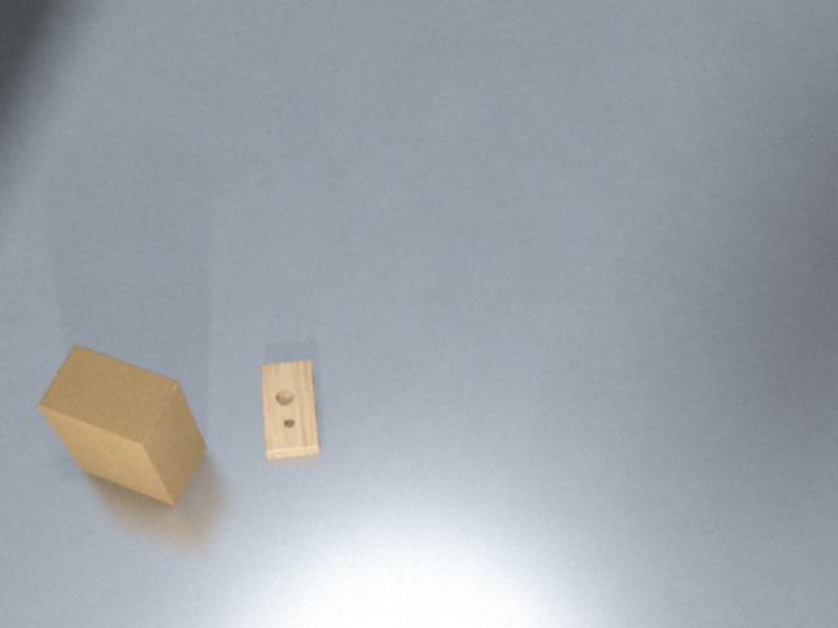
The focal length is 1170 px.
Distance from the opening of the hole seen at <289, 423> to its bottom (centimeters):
0.7
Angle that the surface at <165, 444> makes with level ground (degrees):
90
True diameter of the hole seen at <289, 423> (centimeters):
0.8
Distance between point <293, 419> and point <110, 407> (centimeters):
15.8
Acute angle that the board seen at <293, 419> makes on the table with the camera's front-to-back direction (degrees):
5
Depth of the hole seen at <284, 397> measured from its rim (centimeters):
0.5
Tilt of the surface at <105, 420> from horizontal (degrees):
0
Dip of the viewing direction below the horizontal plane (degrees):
60
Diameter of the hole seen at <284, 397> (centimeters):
1.4
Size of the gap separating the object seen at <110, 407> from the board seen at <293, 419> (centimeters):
4.7
